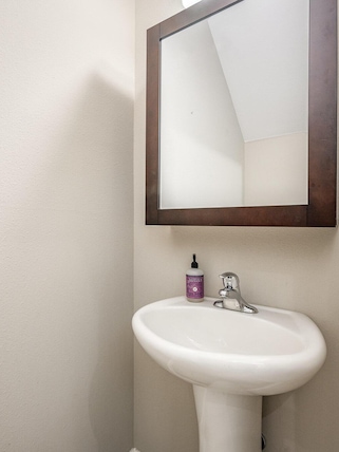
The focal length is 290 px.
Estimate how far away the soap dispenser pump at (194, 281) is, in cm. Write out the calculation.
Edges: (194, 253), (194, 302)
Real span ≈ 17.8 cm
Apparent span = 302 − 253 = 49 px
Depth = focal length × real span / apparent span = 290 × 17.8 / 49 = 105.3 cm
